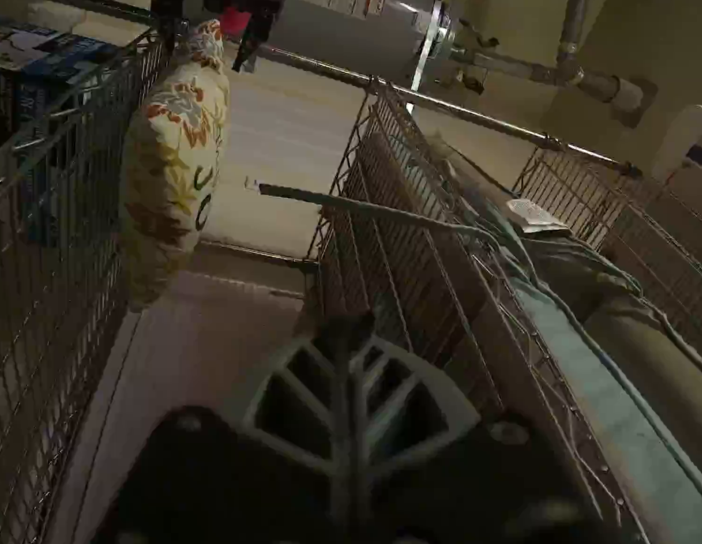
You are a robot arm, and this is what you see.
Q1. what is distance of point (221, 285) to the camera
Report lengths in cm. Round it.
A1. 113 centimeters

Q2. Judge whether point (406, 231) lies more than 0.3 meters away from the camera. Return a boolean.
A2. True

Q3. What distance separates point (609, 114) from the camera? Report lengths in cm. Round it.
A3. 257 centimeters

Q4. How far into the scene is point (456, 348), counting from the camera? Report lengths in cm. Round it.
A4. 43 centimeters

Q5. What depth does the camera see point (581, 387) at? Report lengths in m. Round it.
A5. 0.31 meters

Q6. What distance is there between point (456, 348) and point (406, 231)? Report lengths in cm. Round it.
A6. 18 centimeters

